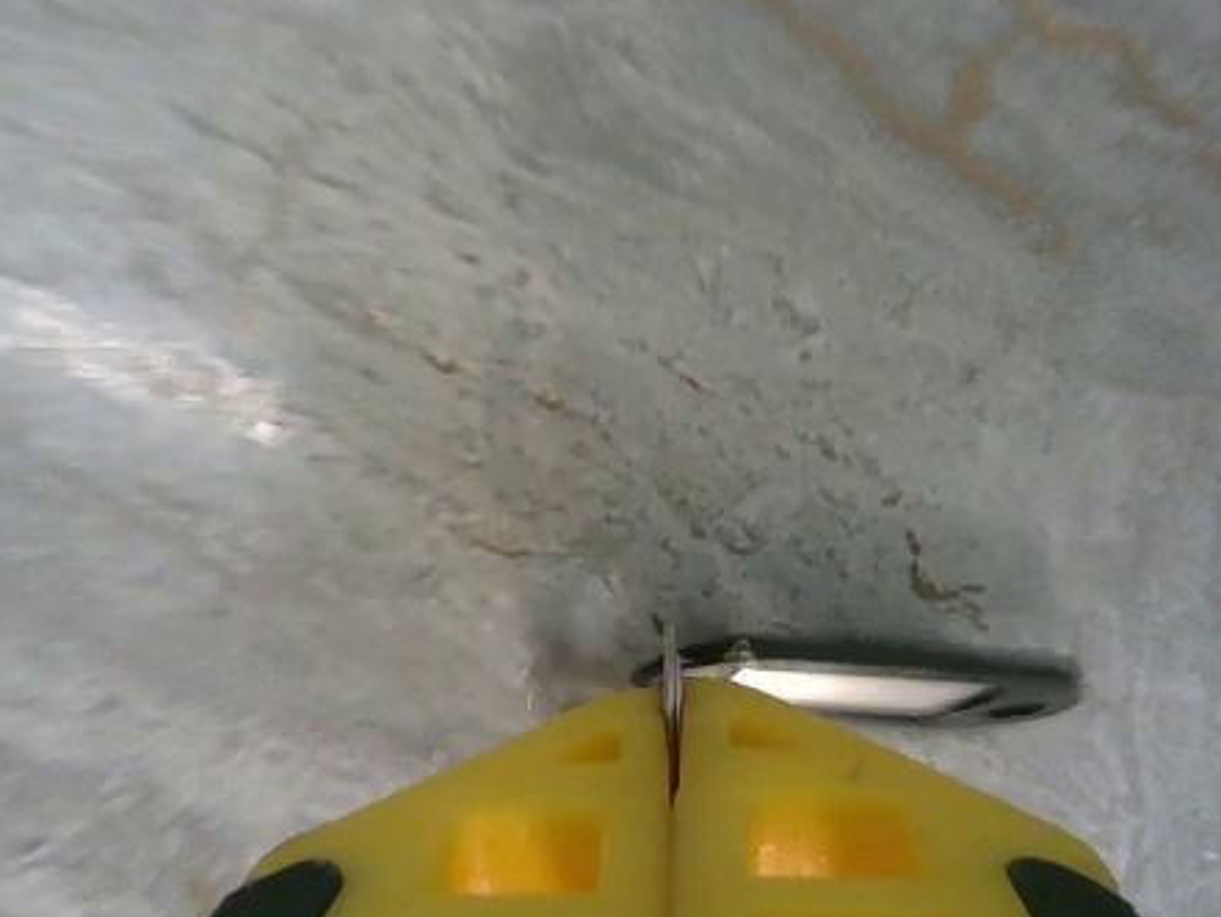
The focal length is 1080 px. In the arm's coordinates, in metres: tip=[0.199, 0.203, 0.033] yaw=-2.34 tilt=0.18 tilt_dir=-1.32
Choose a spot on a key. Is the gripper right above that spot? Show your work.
Key: pixel (863, 680)
Where the gripper would land: (652, 614)
Offset right in the picture ≈ 0.022 m
Offset up in the picture ≈ -0.009 m
Picture right, in the arm's axes = (cos(yaw), sin(yaw)) = (cos(-2.34), sin(-2.34)) = (-0.696, -0.718)
Picture up, in the arm's axes = (-sin(yaw), cos(yaw)) = (0.718, -0.696)
Move = offset right × picture right + offset up × picture up = 0.022 × (-0.696, -0.718) + (-0.009) × (0.718, -0.696) = (-0.022, -0.010) m
Goal = tip + move = (0.199, 0.203) + (-0.022, -0.010) = (0.177, 0.193) m
Distance to move = √((-0.022)² + (-0.010)²) = 0.024 m
Lined up (within 0.02 m)? 0.024 ≥ 0.02, so no
